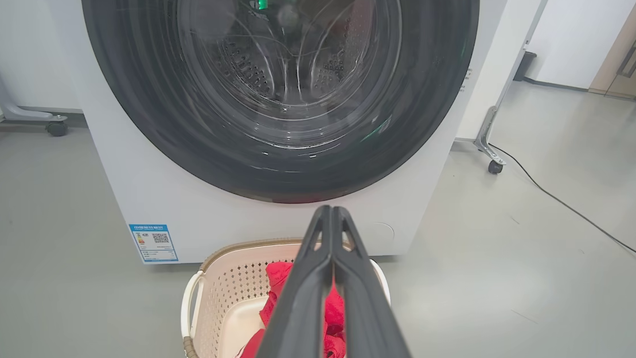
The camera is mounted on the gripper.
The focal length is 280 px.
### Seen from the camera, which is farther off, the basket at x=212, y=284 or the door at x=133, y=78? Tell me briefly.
I think the basket.

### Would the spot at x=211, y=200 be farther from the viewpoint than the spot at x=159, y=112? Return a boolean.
True

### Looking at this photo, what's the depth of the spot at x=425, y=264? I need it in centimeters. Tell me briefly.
It's about 65.6 centimeters away.

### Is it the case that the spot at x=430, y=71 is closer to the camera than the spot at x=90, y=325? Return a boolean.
True

